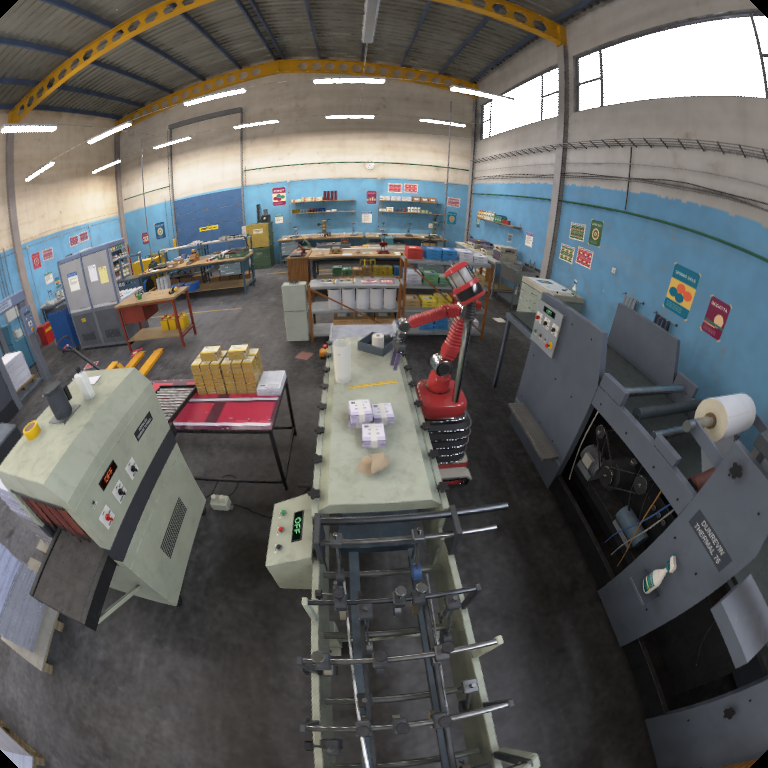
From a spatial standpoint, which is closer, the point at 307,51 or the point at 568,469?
the point at 568,469

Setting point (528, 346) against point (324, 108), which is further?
point (324, 108)

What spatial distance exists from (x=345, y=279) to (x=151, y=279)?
20.411ft

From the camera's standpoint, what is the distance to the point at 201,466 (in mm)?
2516

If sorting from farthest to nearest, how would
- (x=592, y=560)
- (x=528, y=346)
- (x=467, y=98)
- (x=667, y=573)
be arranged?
(x=467, y=98) → (x=528, y=346) → (x=592, y=560) → (x=667, y=573)

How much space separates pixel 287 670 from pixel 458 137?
11776 millimetres

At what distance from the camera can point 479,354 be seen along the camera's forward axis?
14.692 feet

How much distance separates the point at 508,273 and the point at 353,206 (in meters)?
5.576

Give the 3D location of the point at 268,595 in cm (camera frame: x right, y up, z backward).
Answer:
(-73.8, -135.2, -164.1)

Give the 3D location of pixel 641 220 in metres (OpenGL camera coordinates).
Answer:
(3.485, 2.213, -2.928)

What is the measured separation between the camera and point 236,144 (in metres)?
7.218

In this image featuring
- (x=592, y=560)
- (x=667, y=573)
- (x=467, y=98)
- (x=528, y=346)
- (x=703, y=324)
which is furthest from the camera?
(x=467, y=98)

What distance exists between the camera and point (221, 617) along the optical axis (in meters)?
1.449

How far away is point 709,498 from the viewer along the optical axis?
34.36 inches

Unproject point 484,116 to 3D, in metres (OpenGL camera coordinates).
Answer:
(3.094, 8.236, -7.075)

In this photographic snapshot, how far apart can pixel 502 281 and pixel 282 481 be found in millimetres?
7317

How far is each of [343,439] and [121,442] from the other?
1.166 metres

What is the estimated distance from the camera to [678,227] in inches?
91.26

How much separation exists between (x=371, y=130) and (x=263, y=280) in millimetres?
5659

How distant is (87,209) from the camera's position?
577.5 centimetres

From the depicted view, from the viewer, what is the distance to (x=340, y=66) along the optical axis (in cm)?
617.2

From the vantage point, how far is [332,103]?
6.903 meters
